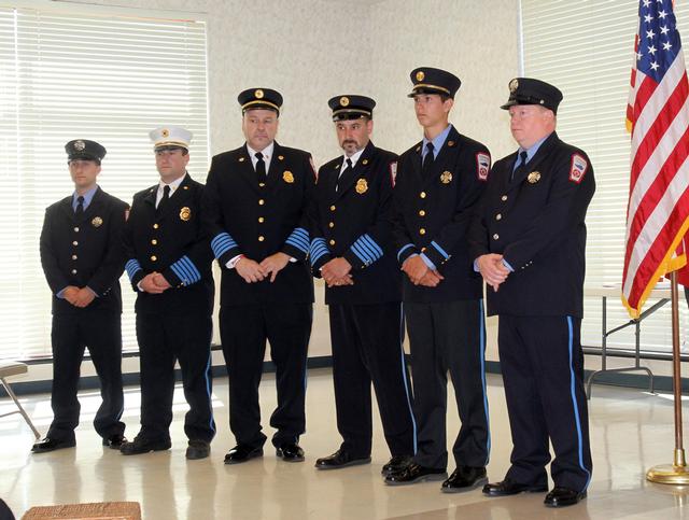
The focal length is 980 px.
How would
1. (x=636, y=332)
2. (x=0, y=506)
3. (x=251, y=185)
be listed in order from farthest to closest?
(x=636, y=332), (x=251, y=185), (x=0, y=506)

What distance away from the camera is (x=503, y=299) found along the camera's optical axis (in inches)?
166

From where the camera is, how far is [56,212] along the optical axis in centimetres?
586

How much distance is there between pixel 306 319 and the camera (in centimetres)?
511

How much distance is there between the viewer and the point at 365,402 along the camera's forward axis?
16.0 feet

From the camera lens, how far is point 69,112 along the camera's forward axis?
8547 millimetres

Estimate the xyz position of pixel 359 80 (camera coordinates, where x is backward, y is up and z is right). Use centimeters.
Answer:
(-995, 183, 15)

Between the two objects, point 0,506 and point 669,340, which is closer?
point 0,506

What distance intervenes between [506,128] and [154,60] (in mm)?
3236

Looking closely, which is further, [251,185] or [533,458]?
[251,185]

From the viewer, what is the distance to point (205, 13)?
29.8ft

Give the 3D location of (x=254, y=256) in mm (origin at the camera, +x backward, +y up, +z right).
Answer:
(-5008, 17, -460)

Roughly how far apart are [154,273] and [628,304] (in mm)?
2453

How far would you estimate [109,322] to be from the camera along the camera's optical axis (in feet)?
18.7

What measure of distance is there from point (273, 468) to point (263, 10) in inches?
225

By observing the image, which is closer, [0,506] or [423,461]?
[0,506]

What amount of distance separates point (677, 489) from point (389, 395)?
1353 millimetres

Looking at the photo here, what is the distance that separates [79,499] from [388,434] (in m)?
1.45

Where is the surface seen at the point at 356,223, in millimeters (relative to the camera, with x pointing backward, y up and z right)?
(-4746, 178, 60)

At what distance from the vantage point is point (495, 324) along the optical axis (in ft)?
28.5

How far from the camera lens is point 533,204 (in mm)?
4113

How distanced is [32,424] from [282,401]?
1.98m

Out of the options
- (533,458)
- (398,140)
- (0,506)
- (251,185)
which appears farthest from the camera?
(398,140)
